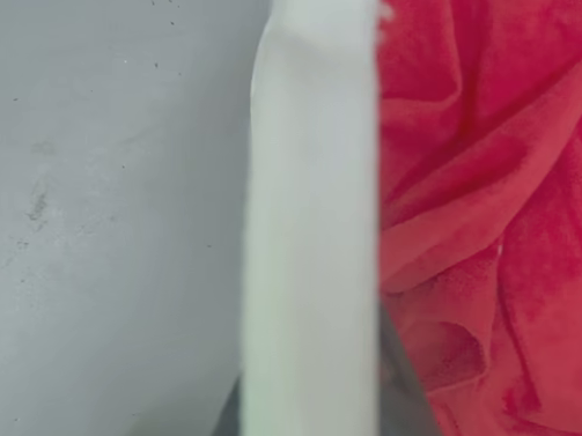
point-to-point distance the surface at (463, 64)–the surface at (555, 125): 4 cm
the surface at (564, 205) z distance from camera: 18 cm
the surface at (580, 153) / the surface at (564, 205) distance: 2 cm
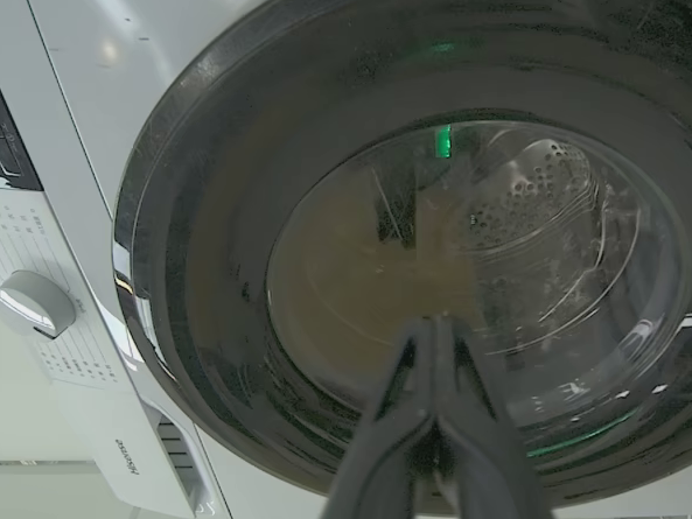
point-to-point distance the surface at (260, 399)–the surface at (105, 63): 26 cm
the surface at (514, 257) z distance from camera: 45 cm
the surface at (379, 37) / the surface at (671, 130) distance: 17 cm
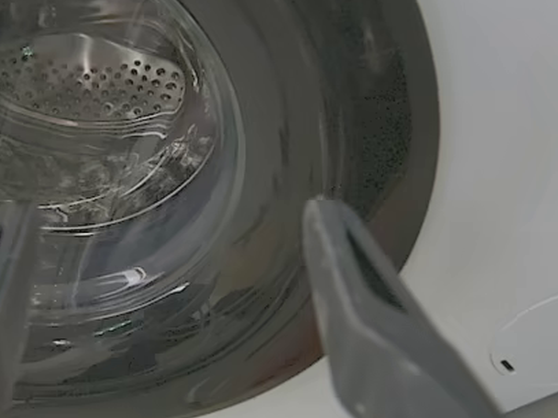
point-to-point distance the surface at (95, 132)–the surface at (225, 207): 11 cm
the surface at (200, 54) z distance from camera: 38 cm
the surface at (546, 37) / the surface at (200, 54) distance: 19 cm
